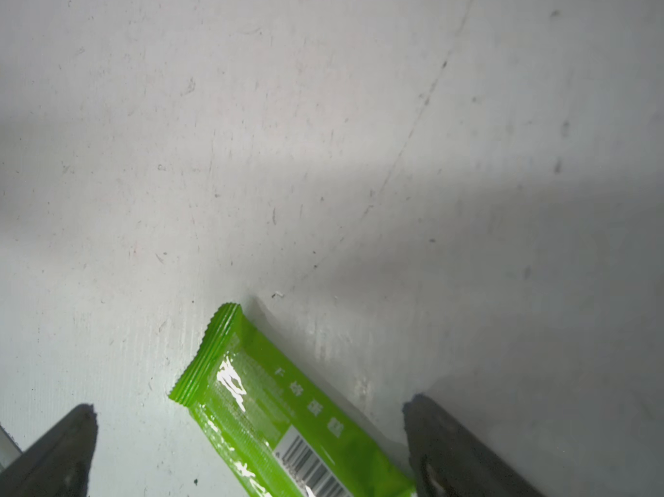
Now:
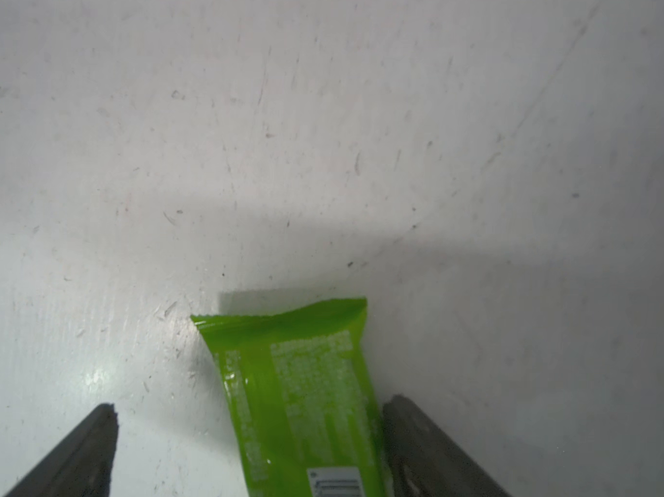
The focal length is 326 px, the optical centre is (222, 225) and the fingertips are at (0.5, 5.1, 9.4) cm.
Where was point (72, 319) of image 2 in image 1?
[106, 331]
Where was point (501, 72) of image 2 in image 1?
[369, 140]
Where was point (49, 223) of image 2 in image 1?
[92, 261]
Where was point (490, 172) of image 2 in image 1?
[366, 221]
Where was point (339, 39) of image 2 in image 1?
[258, 121]
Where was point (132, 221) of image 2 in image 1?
[138, 260]
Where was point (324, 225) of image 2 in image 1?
[255, 265]
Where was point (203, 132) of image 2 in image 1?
[177, 194]
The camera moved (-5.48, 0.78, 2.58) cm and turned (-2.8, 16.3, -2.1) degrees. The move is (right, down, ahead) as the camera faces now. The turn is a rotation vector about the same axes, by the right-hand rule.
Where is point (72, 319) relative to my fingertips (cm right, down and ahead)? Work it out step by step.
In image 1: (106, 331)
Lens distortion: small
With the camera's turn undone = (106, 331) rotated by (2.8, -16.3, 2.1) degrees = (-15, 322)
Shift in x = -15 - 72 = -87 px
Pixels from centre = -15 - 222 = -237 px
Depth = (focal length * move right - pixels from centre * move ahead) / shift = (326 * (-5.48) - (-237) * 2.58) / (-87) = (-1786.48 - (-611.46)) / (-87) = -1175.02 / (-87) = 13.5 cm
Right of the camera ~ -6.3 cm
Down from the camera ~ 3.7 cm
Offset = (right, down, depth) - fingertips = (-6.3, 3.7, 13.5) - (0.5, 5.1, 9.4) = (-6.8, -1.4, 4.1) cm
Would the fingertips close on that exact spot? no
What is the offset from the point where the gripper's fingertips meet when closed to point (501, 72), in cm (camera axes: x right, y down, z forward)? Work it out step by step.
In image 1: (369, 140)
Lens distortion: small
With the camera's turn undone = (369, 140) rotated by (2.8, -16.3, 2.1) degrees = (272, 134)
Shift in x = 272 - 501 = -229 px
Pixels from centre = 272 - 222 = 50 px
Depth = (focal length * move right - pixels from centre * move ahead) / shift = (326 * (-5.48) - 50 * 2.58) / (-229) = (-1786.48 - 129) / (-229) = -1915.48 / (-229) = 8.4 cm
Right of the camera ~ 7.2 cm
Down from the camera ~ -3.7 cm
Offset = (right, down, depth) - fingertips = (7.2, -3.7, 8.4) - (0.5, 5.1, 9.4) = (6.7, -8.8, -1.0) cm
Would the fingertips close on that exact spot? no
